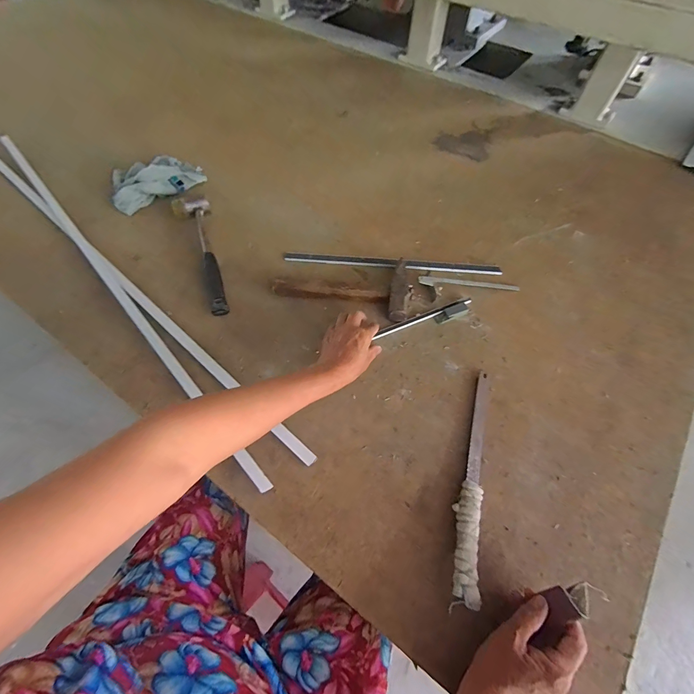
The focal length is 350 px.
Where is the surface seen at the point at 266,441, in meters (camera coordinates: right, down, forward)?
(-0.112, 0.132, 0.484)

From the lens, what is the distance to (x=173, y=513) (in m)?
0.48

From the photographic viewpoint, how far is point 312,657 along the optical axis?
387mm

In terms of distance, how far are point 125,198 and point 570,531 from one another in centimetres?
94.3

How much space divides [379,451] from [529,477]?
21.0 cm

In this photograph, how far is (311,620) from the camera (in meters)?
0.42

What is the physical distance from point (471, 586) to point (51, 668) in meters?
0.38

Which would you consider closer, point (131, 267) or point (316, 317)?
point (316, 317)

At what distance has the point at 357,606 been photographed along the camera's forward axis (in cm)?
41.1

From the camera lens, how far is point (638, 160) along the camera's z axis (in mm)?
806

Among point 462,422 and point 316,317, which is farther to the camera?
point 316,317

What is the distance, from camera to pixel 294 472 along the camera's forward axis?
0.47 meters

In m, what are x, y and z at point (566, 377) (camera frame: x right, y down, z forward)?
(0.351, 0.048, 0.555)

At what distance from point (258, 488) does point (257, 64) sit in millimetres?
1107

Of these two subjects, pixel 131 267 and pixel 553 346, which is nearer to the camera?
pixel 553 346

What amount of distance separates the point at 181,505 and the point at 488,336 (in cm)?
54.1

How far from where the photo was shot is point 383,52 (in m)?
1.06

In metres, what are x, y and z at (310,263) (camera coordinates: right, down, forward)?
(-0.070, -0.159, 0.656)

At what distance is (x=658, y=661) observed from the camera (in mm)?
782

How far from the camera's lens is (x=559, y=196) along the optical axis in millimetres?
758

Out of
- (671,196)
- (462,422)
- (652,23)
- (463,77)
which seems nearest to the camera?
(462,422)

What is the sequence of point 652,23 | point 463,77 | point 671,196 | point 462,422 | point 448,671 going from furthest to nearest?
point 463,77, point 671,196, point 652,23, point 462,422, point 448,671

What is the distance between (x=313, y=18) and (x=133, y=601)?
1.61m
